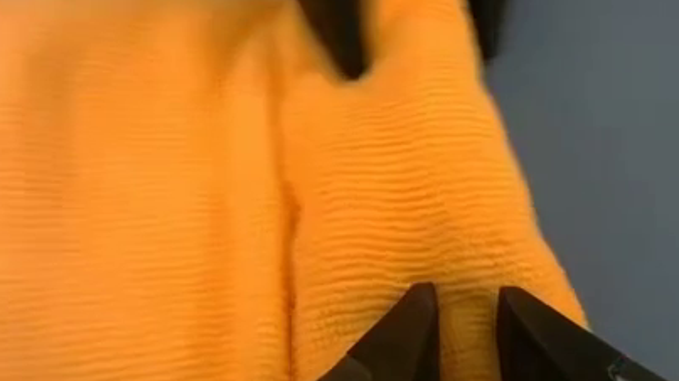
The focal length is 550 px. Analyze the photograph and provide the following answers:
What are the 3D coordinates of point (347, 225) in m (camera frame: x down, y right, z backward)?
(0.008, 0.002, -0.119)

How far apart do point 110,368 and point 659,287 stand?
0.133m

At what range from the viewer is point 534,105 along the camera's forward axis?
15.9cm

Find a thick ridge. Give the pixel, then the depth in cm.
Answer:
[413,164], 12.0 cm

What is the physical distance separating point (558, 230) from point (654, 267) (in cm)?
2.8

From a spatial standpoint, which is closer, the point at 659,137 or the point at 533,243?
the point at 533,243

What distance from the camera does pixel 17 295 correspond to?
4.93 inches

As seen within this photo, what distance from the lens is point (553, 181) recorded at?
5.80 inches

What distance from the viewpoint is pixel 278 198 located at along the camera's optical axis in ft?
0.439

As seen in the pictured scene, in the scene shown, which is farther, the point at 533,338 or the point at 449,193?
the point at 449,193

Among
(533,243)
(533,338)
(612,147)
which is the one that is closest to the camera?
(533,338)

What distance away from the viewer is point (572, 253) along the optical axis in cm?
13.7

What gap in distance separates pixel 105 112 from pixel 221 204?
0.040 metres

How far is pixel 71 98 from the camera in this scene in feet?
0.488

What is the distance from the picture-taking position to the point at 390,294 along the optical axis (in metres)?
0.112

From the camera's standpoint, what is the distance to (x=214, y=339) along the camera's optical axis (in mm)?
121

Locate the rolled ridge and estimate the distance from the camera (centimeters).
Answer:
(460, 307), 10.7 centimeters

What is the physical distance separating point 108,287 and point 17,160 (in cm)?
3.9

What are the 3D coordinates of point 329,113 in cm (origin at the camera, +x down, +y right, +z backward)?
(-1.9, -0.2, -13.8)
